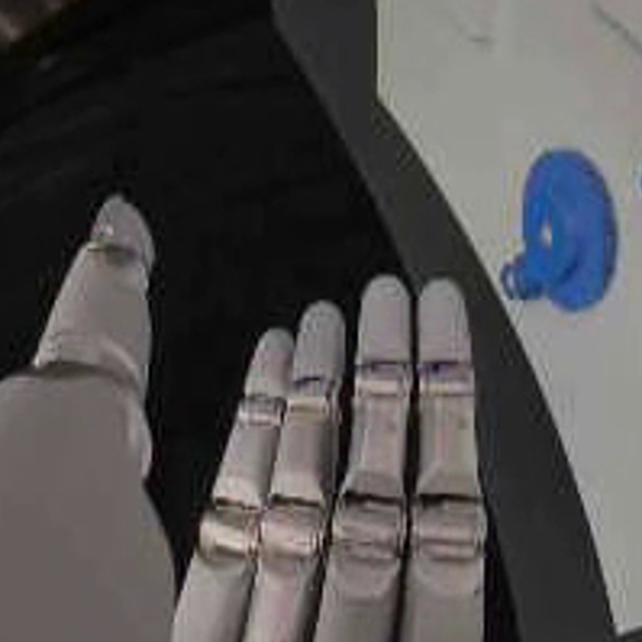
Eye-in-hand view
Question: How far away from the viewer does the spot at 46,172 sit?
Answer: About 39.9 in

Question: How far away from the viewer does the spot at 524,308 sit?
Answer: About 10.7 in

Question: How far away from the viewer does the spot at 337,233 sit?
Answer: About 35.1 in

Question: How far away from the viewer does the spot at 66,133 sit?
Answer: About 42.3 in

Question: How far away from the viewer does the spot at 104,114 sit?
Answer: About 43.0 in

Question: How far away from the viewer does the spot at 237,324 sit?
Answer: About 31.5 in

